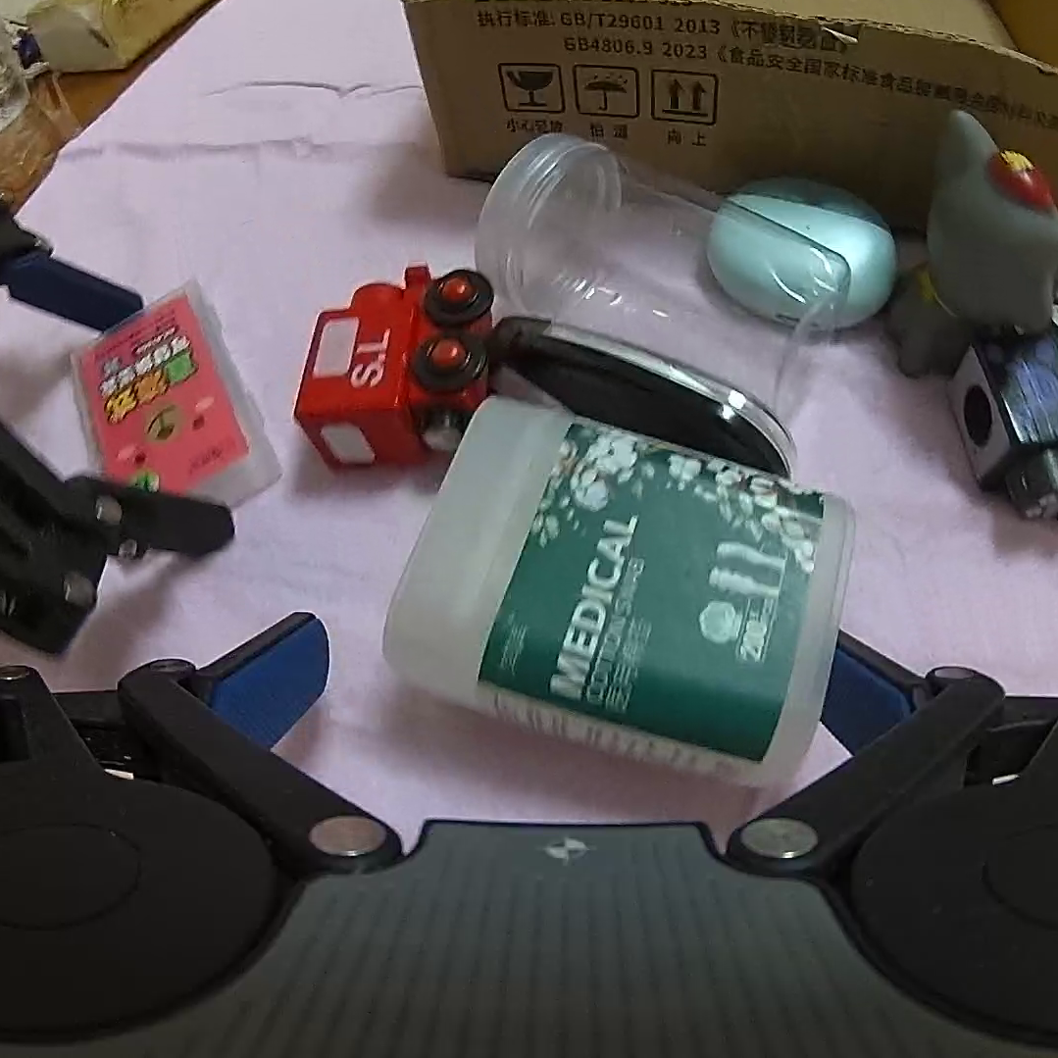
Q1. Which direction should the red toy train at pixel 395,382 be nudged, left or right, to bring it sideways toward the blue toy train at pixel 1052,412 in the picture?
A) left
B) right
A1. B)

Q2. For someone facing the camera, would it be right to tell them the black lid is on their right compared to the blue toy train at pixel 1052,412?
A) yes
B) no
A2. A)

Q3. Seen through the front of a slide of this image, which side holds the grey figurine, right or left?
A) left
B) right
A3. B)

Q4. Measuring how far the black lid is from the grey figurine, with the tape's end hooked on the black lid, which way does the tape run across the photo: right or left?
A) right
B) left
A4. A)

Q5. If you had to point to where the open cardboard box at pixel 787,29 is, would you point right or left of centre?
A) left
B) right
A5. B)

